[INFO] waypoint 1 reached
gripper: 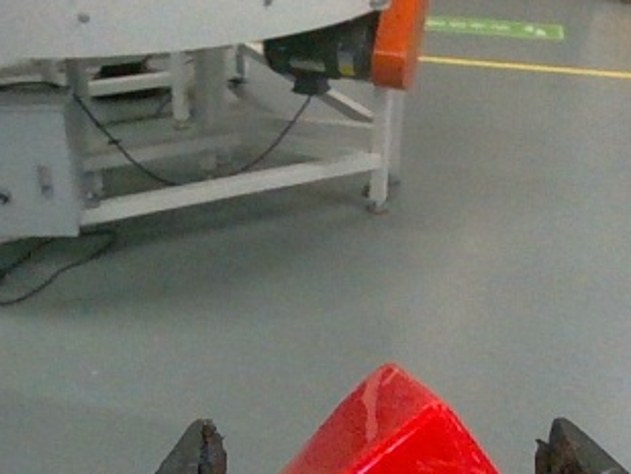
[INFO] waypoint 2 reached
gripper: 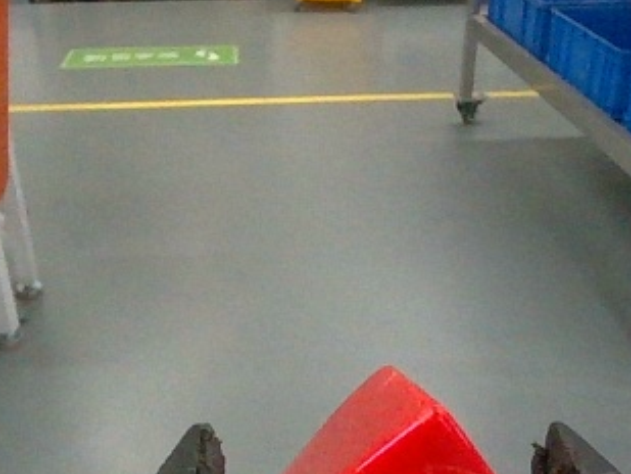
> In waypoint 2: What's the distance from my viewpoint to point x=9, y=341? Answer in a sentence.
The z-distance from the camera to point x=9, y=341 is 1.81 m.
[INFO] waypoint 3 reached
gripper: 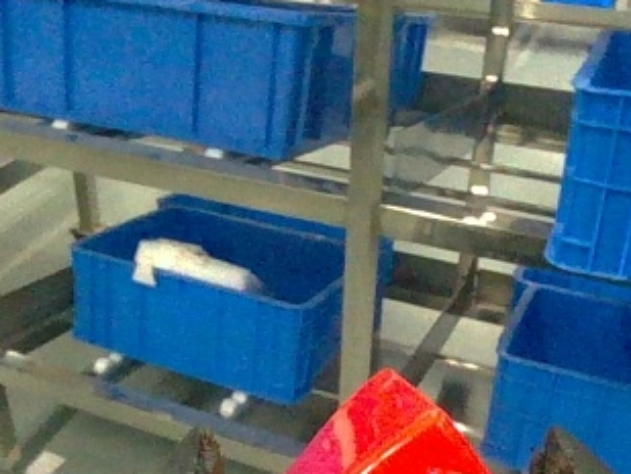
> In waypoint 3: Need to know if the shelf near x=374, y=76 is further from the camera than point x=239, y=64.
Nope
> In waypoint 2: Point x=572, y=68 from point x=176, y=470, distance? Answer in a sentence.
In the real scene, point x=572, y=68 and point x=176, y=470 are separated by 2.25 m, point to point.
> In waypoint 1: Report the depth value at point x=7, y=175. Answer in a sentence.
Relative to the camera, point x=7, y=175 sits at a depth of 1.84 m.
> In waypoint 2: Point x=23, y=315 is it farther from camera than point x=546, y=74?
Nope
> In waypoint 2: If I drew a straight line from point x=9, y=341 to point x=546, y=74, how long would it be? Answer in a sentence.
The distance separating point x=9, y=341 and point x=546, y=74 is roughly 1.55 m.
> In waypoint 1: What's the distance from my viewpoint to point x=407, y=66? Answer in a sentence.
The picture puts point x=407, y=66 at a depth of 2.07 m.
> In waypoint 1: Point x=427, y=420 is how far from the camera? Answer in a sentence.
The z-distance from the camera to point x=427, y=420 is 0.09 m.
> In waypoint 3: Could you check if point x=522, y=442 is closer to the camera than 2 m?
Yep
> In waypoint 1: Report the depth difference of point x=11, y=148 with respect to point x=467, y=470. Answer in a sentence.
The depth of point x=11, y=148 minus the depth of point x=467, y=470 comes out to 1.73 m.
